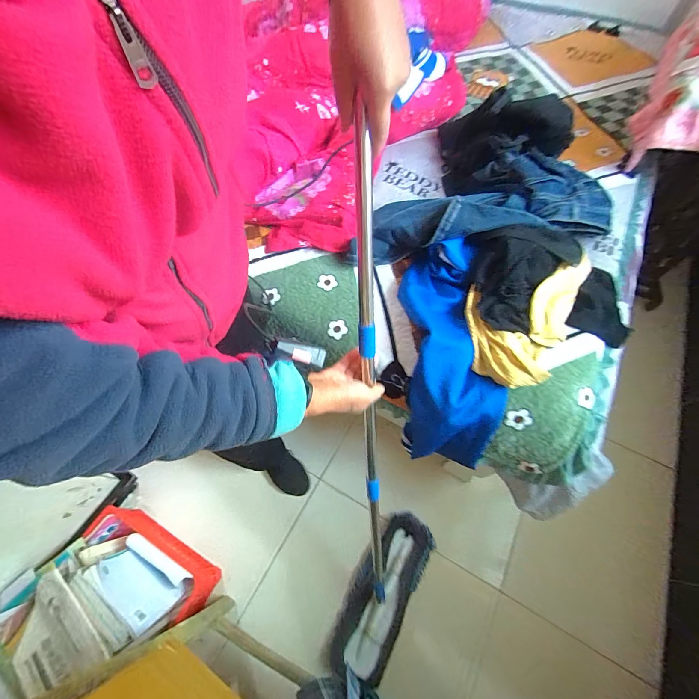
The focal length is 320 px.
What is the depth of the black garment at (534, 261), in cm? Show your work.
Edge pixels: (468, 237), (627, 338)
True span ≈ 39.1 cm
Span in pixels = √((627 − 468)² + (338 − 237)²) = 188 px
Depth = focal length × true span ÷ span in pixels = 320 × 39.1 ÷ 188 = 66.6 cm
